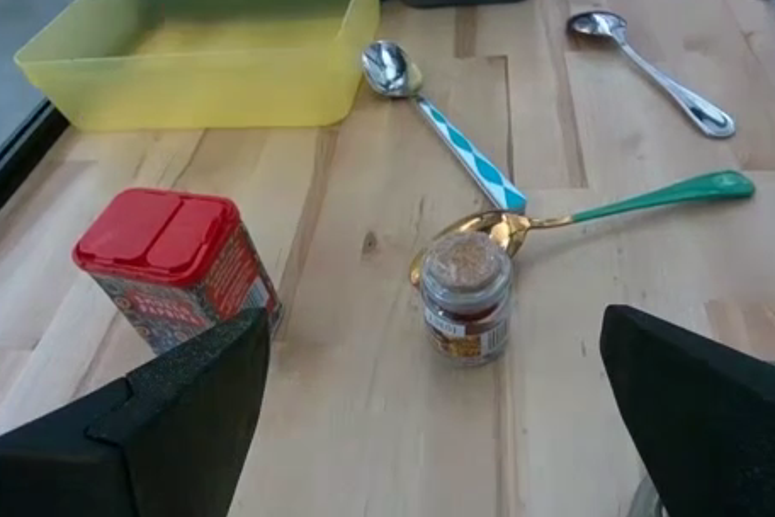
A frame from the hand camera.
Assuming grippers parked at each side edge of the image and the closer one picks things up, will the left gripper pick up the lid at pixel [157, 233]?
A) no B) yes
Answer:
B
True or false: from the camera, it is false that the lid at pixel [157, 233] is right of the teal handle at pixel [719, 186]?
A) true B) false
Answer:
A
